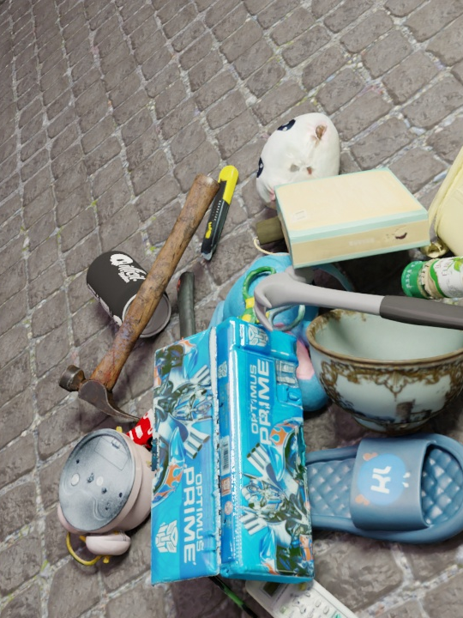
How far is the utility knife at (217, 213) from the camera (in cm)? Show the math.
Edge pixels: (231, 165), (207, 261)
True span across the view: about 14.4 cm
Span in the image = sqrt((231 - 207)^2 + (261 - 165)^2) = 99 px
Focal length: about 790 px
Distance = focal length * true span / span in the image = 790 * 14.4 / 99 = 114.9 cm
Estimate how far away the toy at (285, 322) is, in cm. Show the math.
Edge pixels: (217, 305), (328, 403)
True span across the view: about 16.9 cm
Span in the image = sqrt((328 - 217)^2 + (403 - 305)^2) = 148 px
Distance = focal length * true span / span in the image = 790 * 16.9 / 148 = 90.2 cm
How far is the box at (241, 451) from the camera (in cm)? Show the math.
Edge pixels: (233, 318), (231, 579)
True span across the view: about 25.3 cm
Span in the image = sqrt((233 - 231)^2 + (579 - 318)^2) = 261 px
Distance = focal length * true span / span in the image = 790 * 25.3 / 261 = 76.6 cm
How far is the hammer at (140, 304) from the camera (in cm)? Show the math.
Edge pixels: (213, 178), (70, 391)
True span across the view: about 32.9 cm
Span in the image = sqrt((213 - 70)^2 + (391 - 178)^2) = 257 px
Distance = focal length * true span / span in the image = 790 * 32.9 / 257 = 101.1 cm
